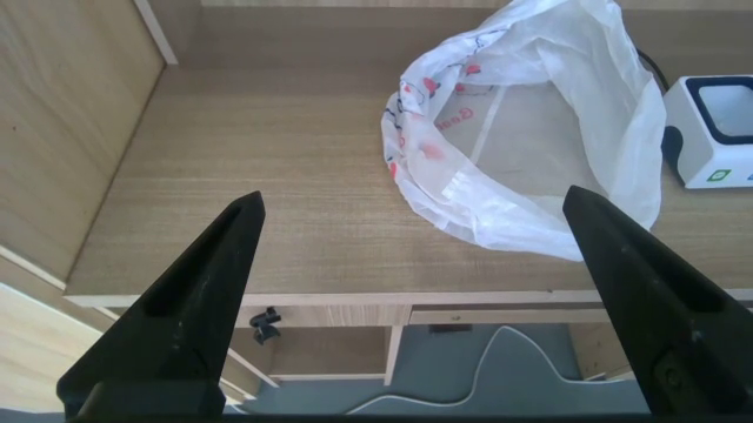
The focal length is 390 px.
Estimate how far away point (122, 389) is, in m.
0.06
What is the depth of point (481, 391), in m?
0.94
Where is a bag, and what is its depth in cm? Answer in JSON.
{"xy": [524, 116], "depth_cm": 45.8}
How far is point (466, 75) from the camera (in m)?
0.47
